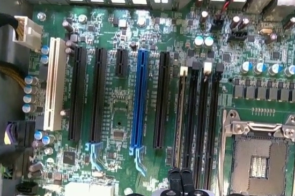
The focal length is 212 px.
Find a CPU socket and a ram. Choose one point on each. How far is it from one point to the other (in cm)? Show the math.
CPU socket: at (260, 160), depth: about 19.5 cm
Ram: at (181, 121), depth: about 19.8 cm
Difference across the image: about 8.2 cm
Depth difference = 19.8 - 19.5 = 0.3 cm
Straight-line distance = sqrt(difference across the image^2 + depth difference^2) = sqrt(8.2^2 + 0.3^2) = 8.2 cm
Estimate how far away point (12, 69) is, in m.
0.190
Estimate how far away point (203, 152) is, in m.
0.197
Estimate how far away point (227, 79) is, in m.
0.198
